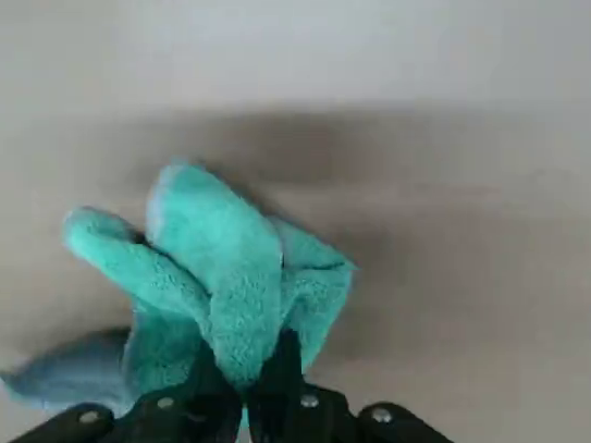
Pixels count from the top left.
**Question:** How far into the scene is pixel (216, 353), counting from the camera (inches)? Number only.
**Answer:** 4.8

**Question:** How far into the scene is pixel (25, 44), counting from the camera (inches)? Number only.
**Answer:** 6.1

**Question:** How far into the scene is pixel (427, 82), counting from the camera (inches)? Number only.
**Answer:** 6.3

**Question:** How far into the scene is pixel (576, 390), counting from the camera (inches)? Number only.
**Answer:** 8.1

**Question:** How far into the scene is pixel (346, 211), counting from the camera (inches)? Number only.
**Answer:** 6.9

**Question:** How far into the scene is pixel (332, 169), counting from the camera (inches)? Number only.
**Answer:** 6.7

